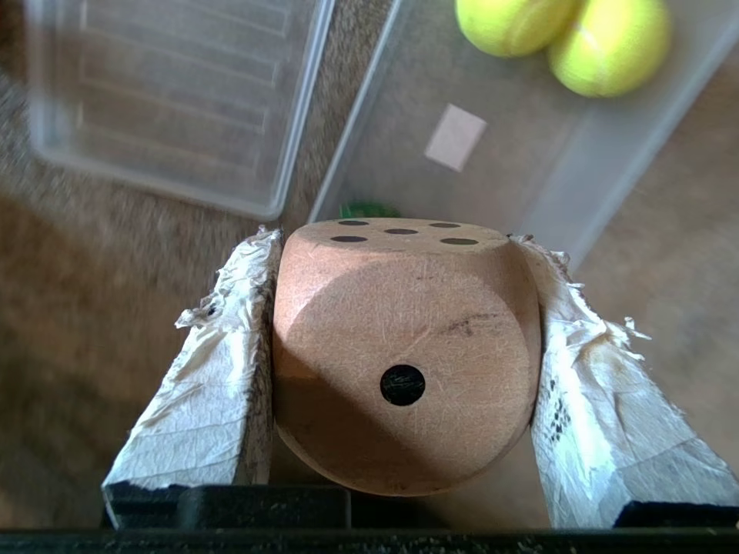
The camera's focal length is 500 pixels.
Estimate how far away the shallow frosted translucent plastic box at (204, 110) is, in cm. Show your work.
Physical size ≈ 20.9 cm
Edges: (30, 110), (306, 110)
Size in pixels = 306 - 30 = 276 px
Depth = focal length · physical size / size in pixels = 500 · 20.9 / 276 = 37.9 cm
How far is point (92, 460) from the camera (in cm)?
55.0
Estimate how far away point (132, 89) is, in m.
0.365
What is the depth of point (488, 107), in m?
0.370
